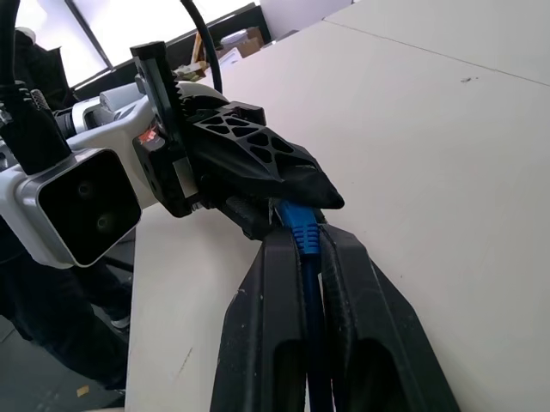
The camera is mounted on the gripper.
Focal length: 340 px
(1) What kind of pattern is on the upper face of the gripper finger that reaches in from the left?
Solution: It has a lattice of angular cut-outs separated by thin ribs.
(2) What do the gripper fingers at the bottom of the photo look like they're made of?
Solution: Black plastic or rubber
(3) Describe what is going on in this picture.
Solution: Two black grippers meet over a pale tabletop, with a blue cable and its connector held between them. The other arm, at the left, is white and carries a boxy camera-like module with a dark front. Part of a person's dark clothing and a cluttered surface near bright windows can be seen in the background.
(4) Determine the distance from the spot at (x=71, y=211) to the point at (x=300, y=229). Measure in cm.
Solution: Roughly 10.1 centimeters
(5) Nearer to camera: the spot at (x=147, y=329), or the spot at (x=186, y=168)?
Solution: The spot at (x=186, y=168)
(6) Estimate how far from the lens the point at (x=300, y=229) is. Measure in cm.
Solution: Roughly 9.4 centimeters
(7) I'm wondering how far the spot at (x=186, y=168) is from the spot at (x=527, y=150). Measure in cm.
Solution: Roughly 22.5 centimeters
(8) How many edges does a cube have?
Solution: A cube has twelve edges.
